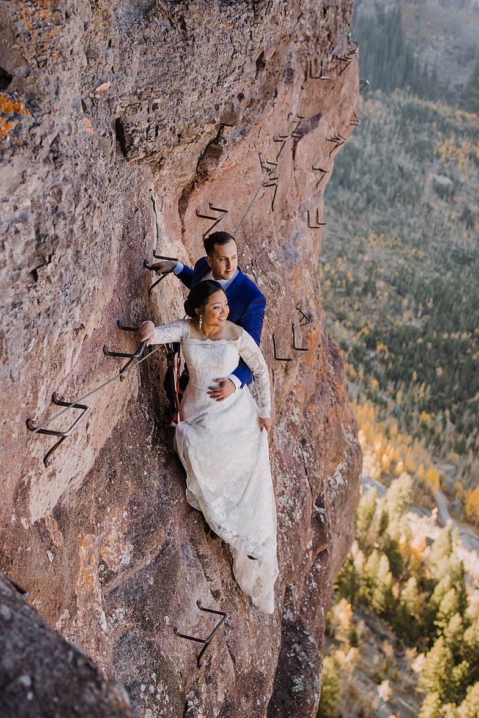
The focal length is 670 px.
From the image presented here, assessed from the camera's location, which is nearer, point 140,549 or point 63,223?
point 63,223

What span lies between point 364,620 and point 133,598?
21869 mm

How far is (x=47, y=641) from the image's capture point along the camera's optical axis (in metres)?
2.78

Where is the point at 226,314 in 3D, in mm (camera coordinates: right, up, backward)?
(-88, 316, -4702)

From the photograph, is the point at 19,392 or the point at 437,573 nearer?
the point at 19,392

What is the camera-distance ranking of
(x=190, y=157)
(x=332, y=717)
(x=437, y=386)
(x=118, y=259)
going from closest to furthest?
(x=118, y=259), (x=190, y=157), (x=332, y=717), (x=437, y=386)

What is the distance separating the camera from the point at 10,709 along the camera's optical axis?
8.15ft

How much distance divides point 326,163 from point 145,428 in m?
7.13

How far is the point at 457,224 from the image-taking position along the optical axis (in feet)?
222

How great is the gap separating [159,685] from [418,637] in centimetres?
2164

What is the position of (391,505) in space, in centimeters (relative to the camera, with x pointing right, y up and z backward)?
(620, -596, -2775)

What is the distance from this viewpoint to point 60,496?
4369 mm

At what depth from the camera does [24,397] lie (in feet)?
12.4

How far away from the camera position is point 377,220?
63973 millimetres

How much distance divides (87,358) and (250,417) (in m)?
1.50

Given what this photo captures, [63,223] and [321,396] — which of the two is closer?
[63,223]

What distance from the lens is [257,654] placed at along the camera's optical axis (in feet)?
21.3

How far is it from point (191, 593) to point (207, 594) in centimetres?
25

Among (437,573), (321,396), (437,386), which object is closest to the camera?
(321,396)

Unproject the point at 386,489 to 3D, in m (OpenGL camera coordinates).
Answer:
(7.21, -6.39, -33.32)

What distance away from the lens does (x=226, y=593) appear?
5.98 meters

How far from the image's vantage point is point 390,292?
176ft

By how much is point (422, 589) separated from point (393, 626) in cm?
208
